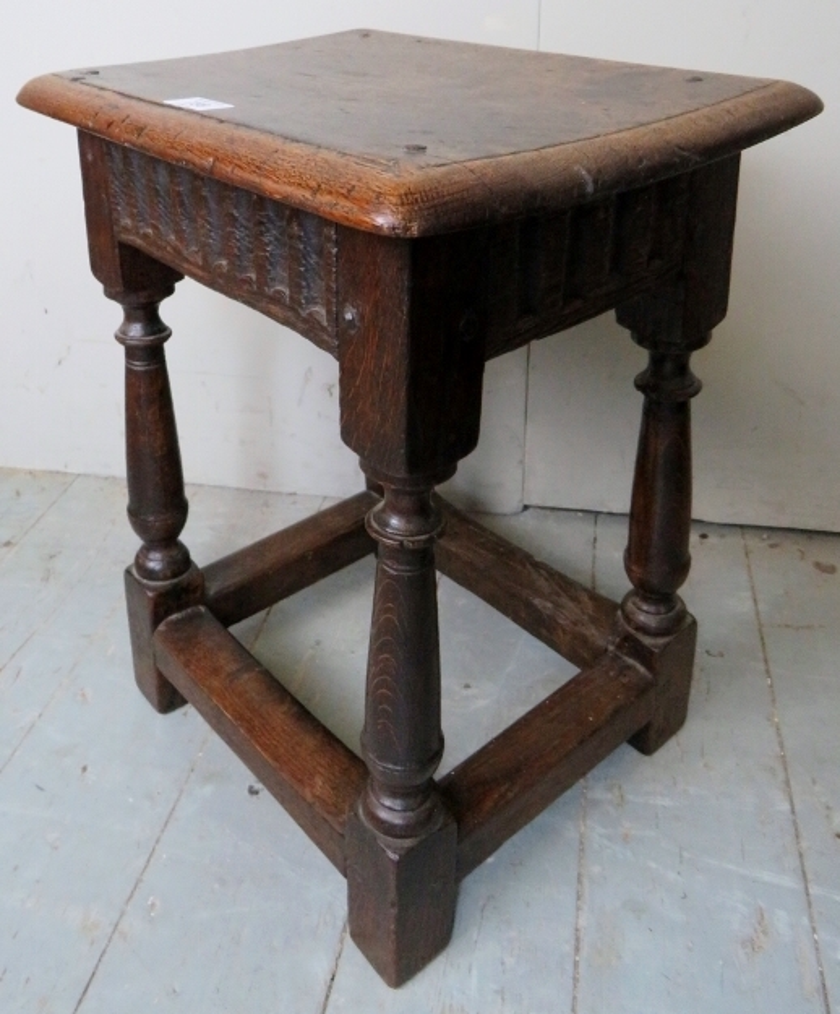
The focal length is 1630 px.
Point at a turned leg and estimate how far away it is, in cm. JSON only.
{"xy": [401, 753], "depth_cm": 103.0}
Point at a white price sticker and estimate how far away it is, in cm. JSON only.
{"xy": [198, 104], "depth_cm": 100.7}
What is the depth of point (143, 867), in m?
1.171
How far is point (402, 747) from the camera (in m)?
1.028
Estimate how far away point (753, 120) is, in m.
1.002
